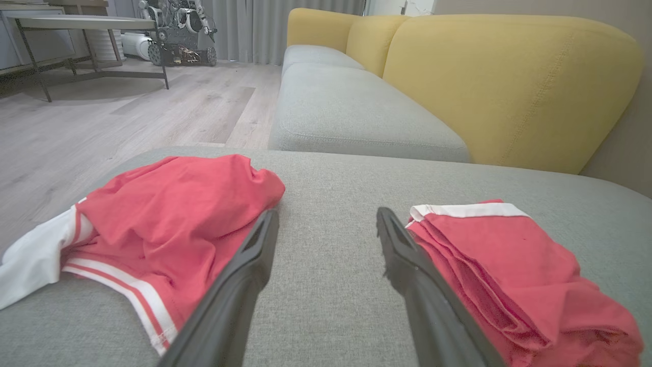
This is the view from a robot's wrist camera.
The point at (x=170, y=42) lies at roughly 259.9 cm from the camera.
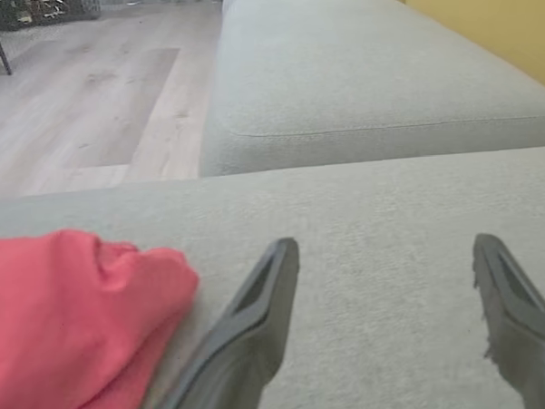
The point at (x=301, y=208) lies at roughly 34.9 cm from the camera.
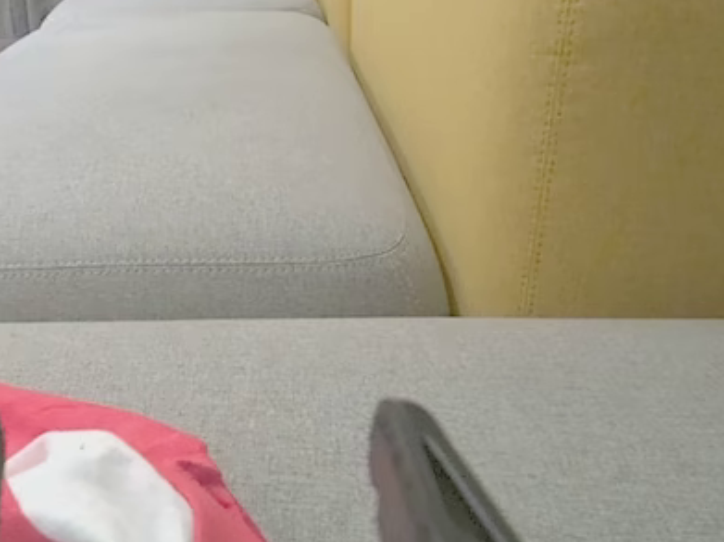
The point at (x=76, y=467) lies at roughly 18.6 cm from the camera.
